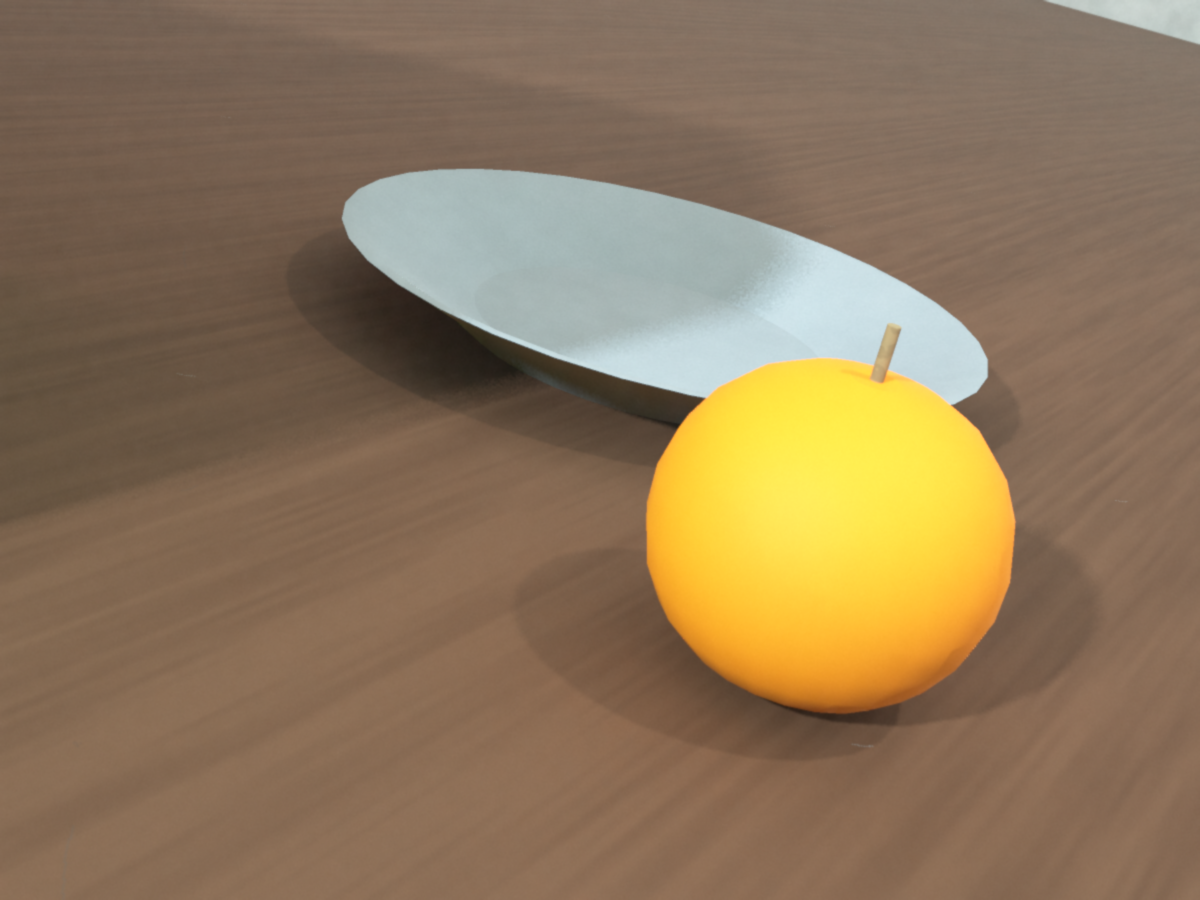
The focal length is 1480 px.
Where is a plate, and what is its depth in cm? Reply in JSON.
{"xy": [642, 288], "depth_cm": 46.5}
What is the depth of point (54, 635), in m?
0.236
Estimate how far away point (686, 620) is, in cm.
25.3
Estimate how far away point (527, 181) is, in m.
0.486
